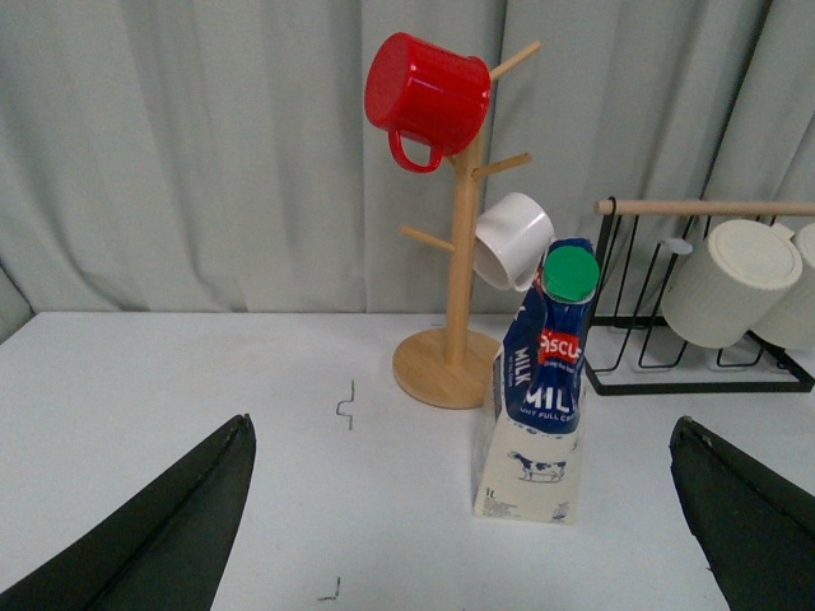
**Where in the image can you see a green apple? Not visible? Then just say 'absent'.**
absent

